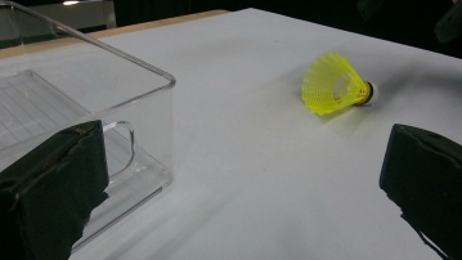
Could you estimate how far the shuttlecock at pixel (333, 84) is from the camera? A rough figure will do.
12 inches
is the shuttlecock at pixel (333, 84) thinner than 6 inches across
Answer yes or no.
Yes
